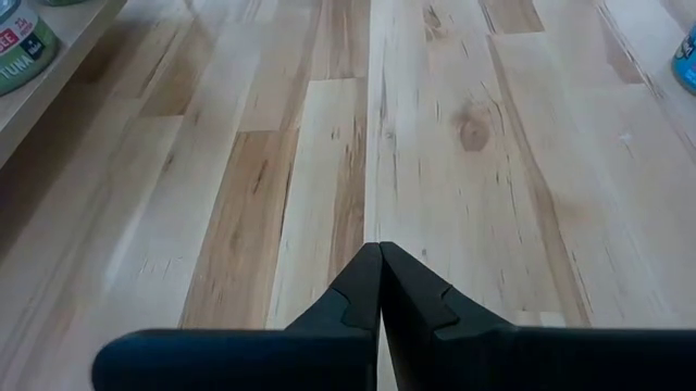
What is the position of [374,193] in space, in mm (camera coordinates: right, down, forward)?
(13, -3, 197)

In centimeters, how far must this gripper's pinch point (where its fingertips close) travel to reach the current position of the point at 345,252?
7.1

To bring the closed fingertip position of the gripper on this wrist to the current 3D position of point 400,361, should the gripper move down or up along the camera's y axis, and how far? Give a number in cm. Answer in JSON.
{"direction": "down", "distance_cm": 1.8}

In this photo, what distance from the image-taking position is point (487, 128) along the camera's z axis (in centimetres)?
21.4

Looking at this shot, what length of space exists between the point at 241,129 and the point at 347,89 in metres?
0.078

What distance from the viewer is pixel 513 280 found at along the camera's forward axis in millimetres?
162

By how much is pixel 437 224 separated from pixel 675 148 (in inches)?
5.54

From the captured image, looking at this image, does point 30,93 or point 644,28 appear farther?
point 644,28

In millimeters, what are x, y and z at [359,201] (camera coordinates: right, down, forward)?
(5, 1, 195)

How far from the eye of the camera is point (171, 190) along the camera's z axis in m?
0.214

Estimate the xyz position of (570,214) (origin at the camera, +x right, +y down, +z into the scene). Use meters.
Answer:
(0.111, 0.008, 0.177)

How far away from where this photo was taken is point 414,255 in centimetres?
17.4

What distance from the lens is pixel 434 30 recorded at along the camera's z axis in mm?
276

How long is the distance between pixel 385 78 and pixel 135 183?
0.180m

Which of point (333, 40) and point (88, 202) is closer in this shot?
point (88, 202)

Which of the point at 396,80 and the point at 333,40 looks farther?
the point at 333,40

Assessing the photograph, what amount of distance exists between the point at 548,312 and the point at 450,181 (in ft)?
0.261

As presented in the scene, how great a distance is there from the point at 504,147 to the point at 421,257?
8.7 cm

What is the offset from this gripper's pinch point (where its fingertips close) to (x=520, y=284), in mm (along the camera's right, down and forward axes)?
(68, 20, 51)

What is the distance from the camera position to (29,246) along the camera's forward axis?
7.95 inches

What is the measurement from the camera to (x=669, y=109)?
0.680 ft

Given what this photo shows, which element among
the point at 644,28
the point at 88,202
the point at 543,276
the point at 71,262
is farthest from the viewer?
the point at 644,28

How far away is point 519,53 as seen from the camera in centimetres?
25.0

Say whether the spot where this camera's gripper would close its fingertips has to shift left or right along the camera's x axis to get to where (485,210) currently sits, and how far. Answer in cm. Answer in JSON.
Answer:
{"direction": "right", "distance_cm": 6.1}

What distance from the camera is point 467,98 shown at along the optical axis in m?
0.231

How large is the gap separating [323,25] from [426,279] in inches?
10.91

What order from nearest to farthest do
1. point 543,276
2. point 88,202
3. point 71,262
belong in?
point 543,276, point 71,262, point 88,202
